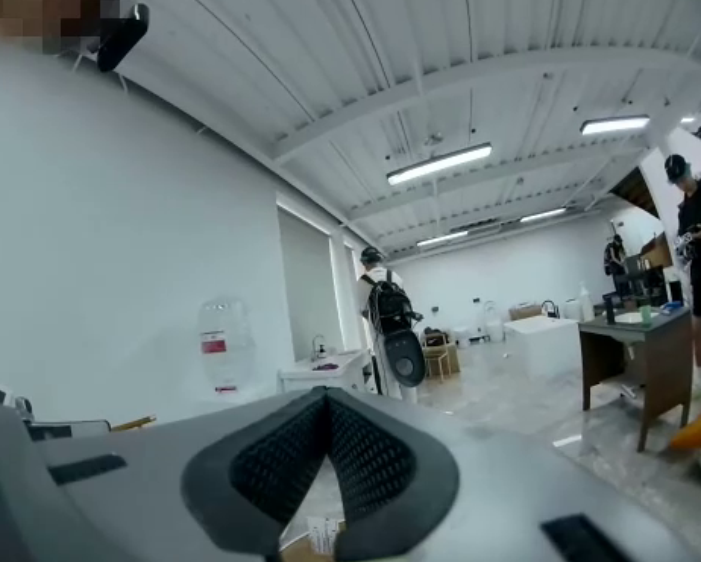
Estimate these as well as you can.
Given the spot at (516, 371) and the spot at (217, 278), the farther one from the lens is the spot at (516, 371).
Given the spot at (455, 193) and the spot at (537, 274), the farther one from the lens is the spot at (537, 274).
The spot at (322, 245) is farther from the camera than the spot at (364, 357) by 1.40m.
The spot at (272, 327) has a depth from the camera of 1.89m.
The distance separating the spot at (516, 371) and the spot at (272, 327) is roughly 3.48m.
